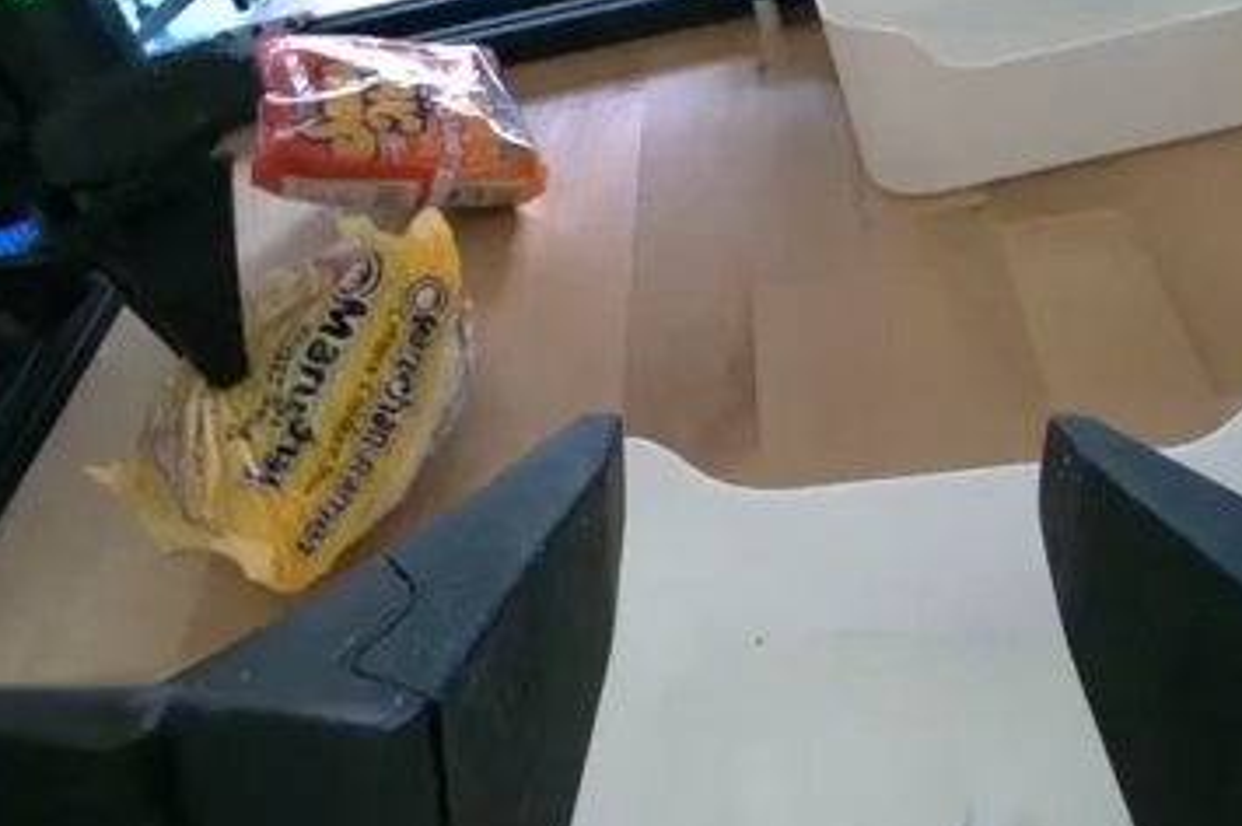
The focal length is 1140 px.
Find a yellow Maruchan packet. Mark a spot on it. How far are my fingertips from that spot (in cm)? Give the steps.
Where the fingertips would meet: pixel (829, 458), depth ≈ 11.0 cm
Yellow Maruchan packet: pixel (274, 460), depth ≈ 34.8 cm
Forward = object depth - fingertip depth = 34.8 - 11.0 = 23.8 cm
Right of the fingertips ≈ -14.9 cm
Down from the fingertips ≈ 4.3 cm
Distance = √(forward² + right² + down²) = √(23.8² + (-14.9)² + 4.3²) = 28.4 cm
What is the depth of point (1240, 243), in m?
0.392
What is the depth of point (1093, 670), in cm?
9.3
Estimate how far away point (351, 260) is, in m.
0.376
